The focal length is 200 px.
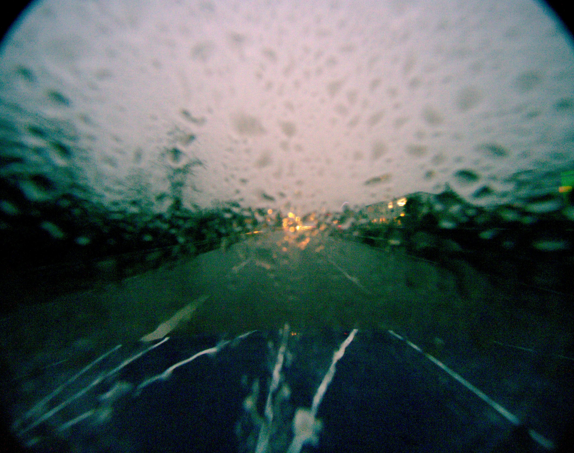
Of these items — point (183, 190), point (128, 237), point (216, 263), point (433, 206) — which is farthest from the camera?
point (433, 206)

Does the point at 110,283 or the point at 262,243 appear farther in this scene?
the point at 262,243

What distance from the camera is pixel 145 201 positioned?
197 feet

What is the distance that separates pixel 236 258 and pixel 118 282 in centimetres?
512

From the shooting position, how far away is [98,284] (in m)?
7.04

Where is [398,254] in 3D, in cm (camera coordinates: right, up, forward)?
(571, -134, 1043)

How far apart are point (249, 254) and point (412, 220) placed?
108 ft

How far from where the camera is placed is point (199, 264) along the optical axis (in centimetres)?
969

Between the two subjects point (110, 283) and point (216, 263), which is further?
point (216, 263)

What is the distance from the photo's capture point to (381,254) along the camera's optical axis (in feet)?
35.2

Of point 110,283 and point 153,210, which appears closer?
point 110,283

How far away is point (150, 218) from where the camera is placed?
60.1 metres

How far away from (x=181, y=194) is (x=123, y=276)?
21.7m

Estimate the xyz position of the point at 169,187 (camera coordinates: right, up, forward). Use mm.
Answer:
(-15001, 5262, 25484)

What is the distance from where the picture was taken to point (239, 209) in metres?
61.1

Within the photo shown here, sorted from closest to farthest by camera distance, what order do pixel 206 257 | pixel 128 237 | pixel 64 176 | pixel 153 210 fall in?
pixel 206 257 < pixel 128 237 < pixel 64 176 < pixel 153 210

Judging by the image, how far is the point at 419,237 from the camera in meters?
11.2

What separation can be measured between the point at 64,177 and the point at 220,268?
1472 inches

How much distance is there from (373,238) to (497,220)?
51.4ft

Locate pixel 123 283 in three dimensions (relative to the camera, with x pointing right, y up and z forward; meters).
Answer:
(-5.50, -1.83, 6.75)

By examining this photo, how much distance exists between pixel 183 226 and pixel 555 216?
125 ft

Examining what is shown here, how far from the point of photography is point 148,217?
60.7 meters

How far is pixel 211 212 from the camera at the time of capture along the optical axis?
59.2m
